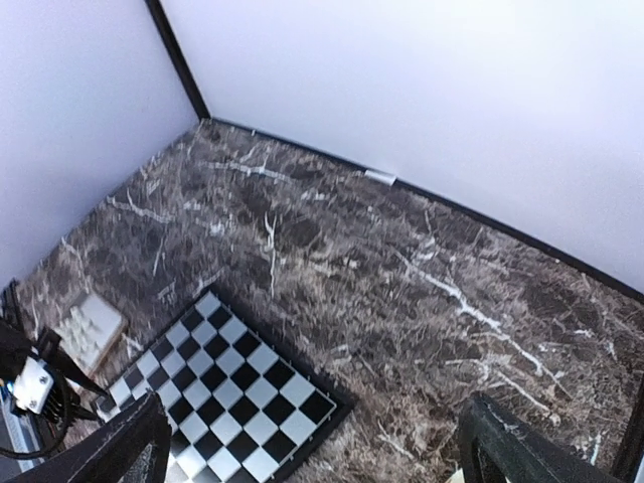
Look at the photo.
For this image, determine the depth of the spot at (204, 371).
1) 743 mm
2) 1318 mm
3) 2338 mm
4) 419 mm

4)

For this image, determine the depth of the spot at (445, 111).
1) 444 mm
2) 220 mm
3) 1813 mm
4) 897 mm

1)

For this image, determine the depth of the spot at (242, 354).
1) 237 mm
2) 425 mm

2)

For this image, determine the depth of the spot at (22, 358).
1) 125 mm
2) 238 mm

2)

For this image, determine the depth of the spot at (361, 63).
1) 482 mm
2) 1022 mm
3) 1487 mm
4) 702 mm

1)

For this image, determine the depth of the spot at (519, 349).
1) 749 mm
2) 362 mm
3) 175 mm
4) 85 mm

2)

